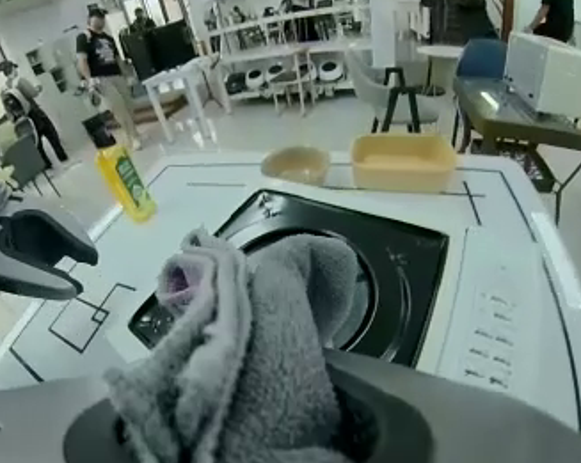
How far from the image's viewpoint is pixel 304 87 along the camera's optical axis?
2.91 metres

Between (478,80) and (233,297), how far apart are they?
169.8cm

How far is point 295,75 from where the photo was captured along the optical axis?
2.79m

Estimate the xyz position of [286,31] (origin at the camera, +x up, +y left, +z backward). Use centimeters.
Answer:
(275.6, -2.8, -315.2)

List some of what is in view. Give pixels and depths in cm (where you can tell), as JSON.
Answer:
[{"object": "stove", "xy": [389, 261], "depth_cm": 22.7}, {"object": "cloth", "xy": [247, 359]}]

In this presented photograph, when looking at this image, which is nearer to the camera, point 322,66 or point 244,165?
point 244,165

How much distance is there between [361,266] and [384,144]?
1.057 ft

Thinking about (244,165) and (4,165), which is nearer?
(244,165)

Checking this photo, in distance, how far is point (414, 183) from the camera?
1.308ft

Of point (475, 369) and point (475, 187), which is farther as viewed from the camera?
point (475, 187)

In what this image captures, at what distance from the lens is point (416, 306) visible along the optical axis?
0.640ft

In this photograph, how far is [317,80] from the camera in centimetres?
296.2

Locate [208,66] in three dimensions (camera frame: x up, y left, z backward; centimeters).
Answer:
(179.8, 84.8, -250.9)

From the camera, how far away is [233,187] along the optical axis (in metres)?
0.49

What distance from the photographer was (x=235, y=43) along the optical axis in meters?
3.28

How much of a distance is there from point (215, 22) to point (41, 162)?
2.95 meters

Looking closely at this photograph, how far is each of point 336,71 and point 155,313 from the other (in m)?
3.37

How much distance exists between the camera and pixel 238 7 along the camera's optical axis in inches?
118.14
